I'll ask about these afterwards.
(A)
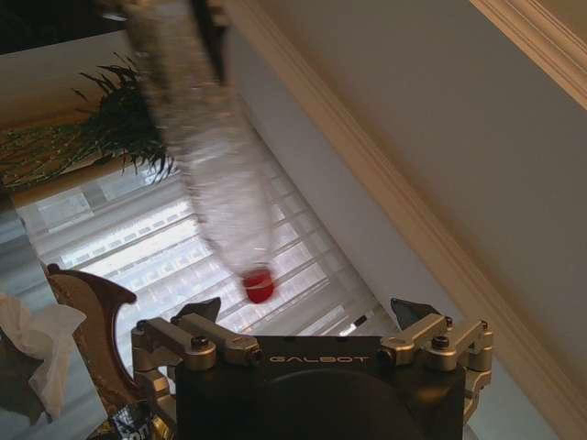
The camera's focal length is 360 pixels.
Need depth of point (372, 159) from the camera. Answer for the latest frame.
I'd estimate 6.3 feet.
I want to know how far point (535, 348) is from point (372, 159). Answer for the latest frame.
They're about 3.9 feet apart.
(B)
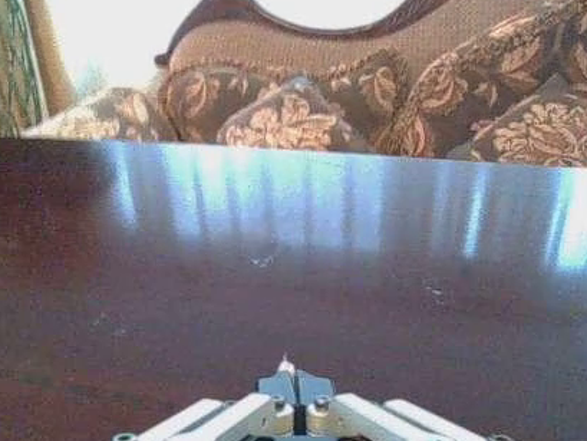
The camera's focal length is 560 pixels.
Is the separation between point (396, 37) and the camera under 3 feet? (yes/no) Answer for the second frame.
no
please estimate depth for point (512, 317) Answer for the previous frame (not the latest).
Roughly 5.4 feet from the viewpoint.
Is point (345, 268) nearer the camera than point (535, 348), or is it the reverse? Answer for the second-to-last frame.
Should be point (535, 348).
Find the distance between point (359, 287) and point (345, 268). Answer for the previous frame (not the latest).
It's about 0.5 feet.
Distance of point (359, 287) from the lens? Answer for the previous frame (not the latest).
Maybe 8.4 feet.
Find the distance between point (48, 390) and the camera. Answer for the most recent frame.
Its depth is about 1.0 feet.
